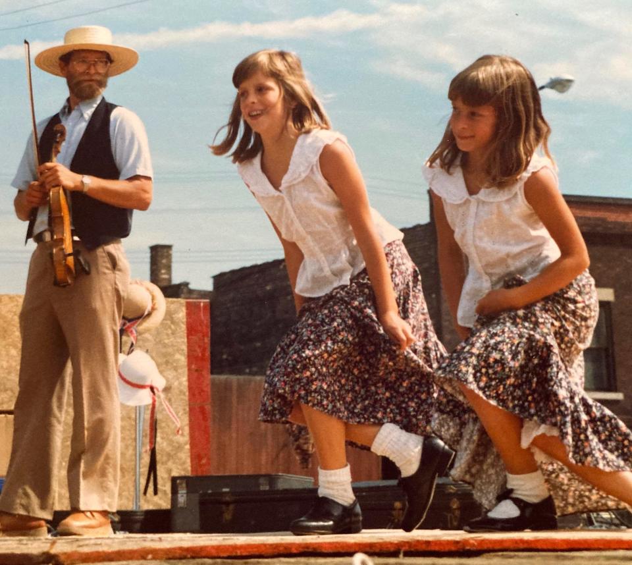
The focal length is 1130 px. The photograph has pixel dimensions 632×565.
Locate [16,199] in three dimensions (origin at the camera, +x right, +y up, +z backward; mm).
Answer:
(-1317, 364, -4988)

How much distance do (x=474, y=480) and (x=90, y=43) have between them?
8.54 feet

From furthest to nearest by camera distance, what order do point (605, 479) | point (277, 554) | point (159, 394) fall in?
point (159, 394), point (605, 479), point (277, 554)

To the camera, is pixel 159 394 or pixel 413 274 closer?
pixel 413 274

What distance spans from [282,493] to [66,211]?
352 centimetres

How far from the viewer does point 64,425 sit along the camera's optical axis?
12.1 m

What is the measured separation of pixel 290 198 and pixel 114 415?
1260 millimetres

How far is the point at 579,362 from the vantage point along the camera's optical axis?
418 cm

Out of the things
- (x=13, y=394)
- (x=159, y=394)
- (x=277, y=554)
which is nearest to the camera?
(x=277, y=554)

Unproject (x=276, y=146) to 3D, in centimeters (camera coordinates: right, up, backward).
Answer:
(-15, 52, -436)

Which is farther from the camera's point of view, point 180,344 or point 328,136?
point 180,344

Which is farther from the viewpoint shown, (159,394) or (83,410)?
(159,394)

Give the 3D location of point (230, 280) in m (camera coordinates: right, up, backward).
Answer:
(-2.65, 0.05, -35.00)

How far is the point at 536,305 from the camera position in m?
4.02

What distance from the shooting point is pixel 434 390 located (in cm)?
417

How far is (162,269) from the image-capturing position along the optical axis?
123 feet

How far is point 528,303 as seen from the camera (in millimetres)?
4008

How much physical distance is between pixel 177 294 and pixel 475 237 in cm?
3232

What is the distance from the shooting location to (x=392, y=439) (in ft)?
13.2

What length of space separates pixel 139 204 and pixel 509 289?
1718mm

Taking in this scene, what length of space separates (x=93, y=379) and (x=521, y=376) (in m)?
1.84

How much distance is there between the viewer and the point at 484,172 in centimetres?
420

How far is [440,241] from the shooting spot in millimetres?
4445
